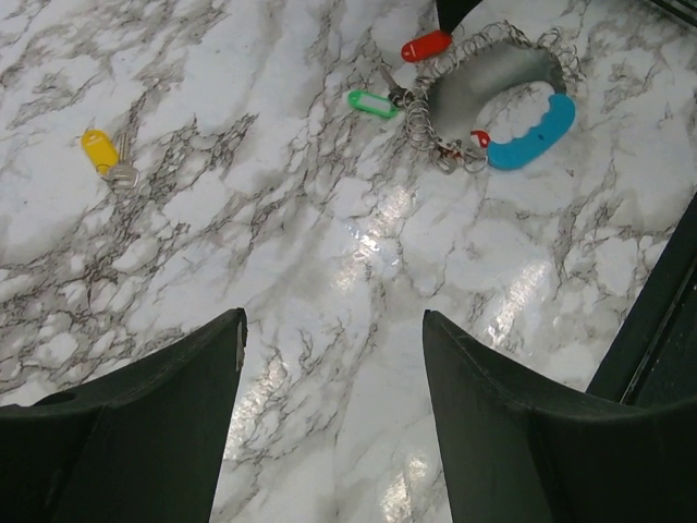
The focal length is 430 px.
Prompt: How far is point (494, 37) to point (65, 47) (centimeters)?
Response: 42.7 cm.

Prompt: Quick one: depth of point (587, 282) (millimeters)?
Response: 376 mm.

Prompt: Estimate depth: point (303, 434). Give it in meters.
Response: 0.329 m.

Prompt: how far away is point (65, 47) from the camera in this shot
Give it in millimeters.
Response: 406 mm.

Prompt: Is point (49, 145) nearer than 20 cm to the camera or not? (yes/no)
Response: No.

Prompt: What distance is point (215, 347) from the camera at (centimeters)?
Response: 11.7 cm.

